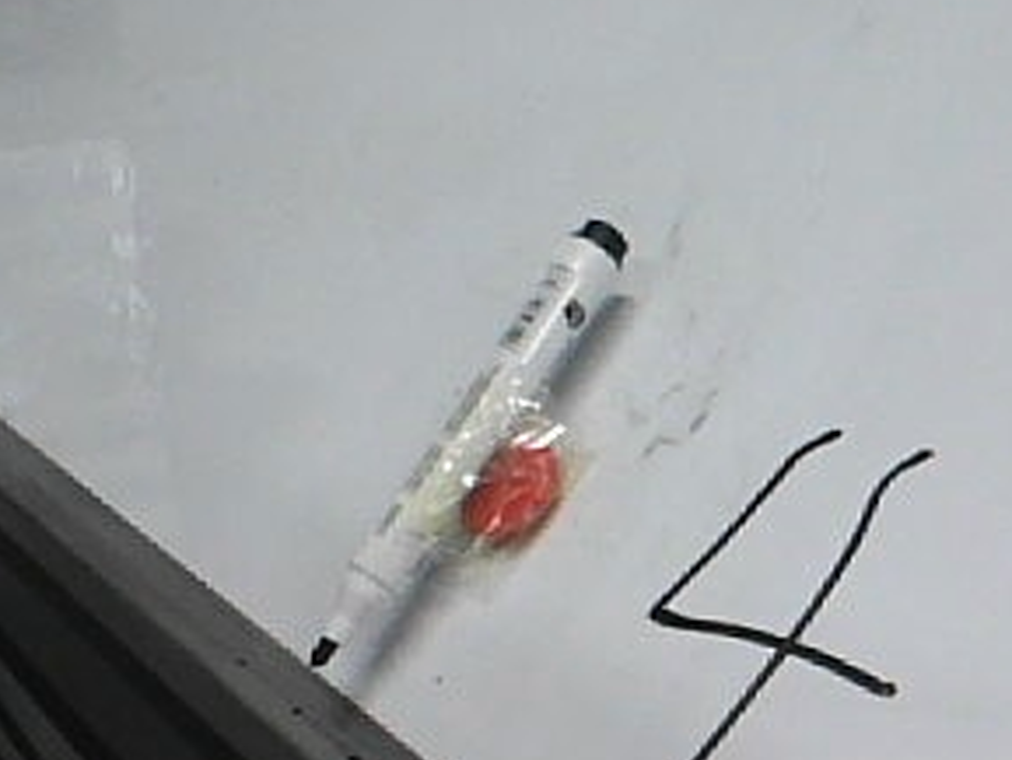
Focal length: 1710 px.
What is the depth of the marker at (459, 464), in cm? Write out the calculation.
True span ~ 12.7 cm
Endpoints: (336, 652), (615, 228)
Apparent span = sqrt((615 - 336)**2 + (652 - 228)**2) = 508 px
Distance = focal length * true span / apparent span = 1710 * 12.7 / 508 = 42.8 cm
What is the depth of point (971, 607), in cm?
33.3
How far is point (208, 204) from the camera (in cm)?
60.7
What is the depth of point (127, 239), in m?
0.63
